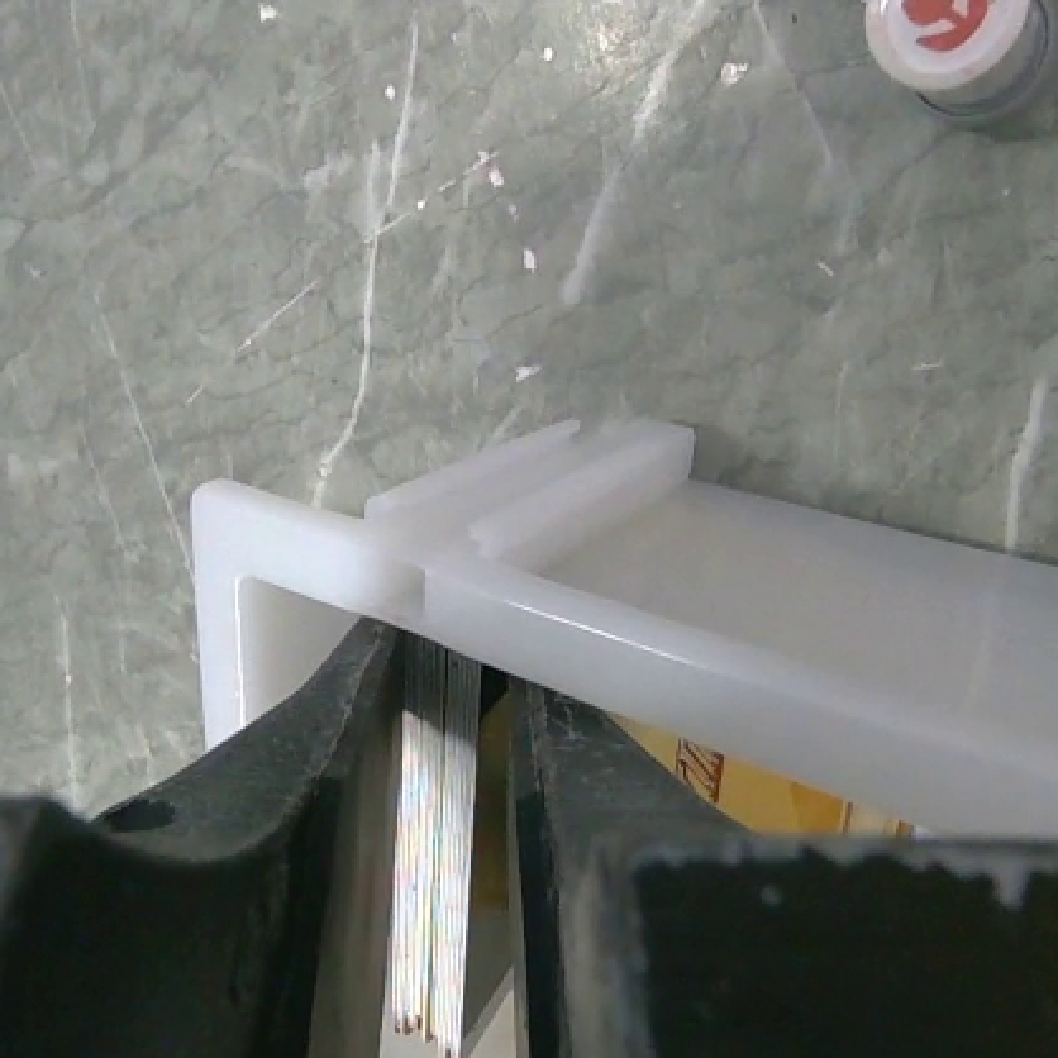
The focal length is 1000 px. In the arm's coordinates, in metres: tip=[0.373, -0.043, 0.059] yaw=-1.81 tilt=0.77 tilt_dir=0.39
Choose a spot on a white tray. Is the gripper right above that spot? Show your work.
White tray: at (833, 634)
Going straight down, the gripper lands at: (509, 640)
Gap right in the image: about 0.048 m
Gap up in the image: about 0.012 m
Image right, in the arm's axes = (cos(yaw), sin(yaw)) = (cos(-1.81), sin(-1.81)) = (-0.237, -0.972)
Image up, in the arm's axes = (-sin(yaw), cos(yaw)) = (0.972, -0.237)
Move = gap right * image right + gap up * image up = 0.048 * (-0.237, -0.972) + 0.012 * (0.972, -0.237) = (0.000, -0.050) m
Target = tip + move = (0.373, -0.043) + (0.000, -0.050) = (0.373, -0.093) m
Length of the move = sqrt(0.000^2 + (-0.050)^2) = 0.050 m
Lined up (within 0.02 m)? 0.050 >= 0.02, so no
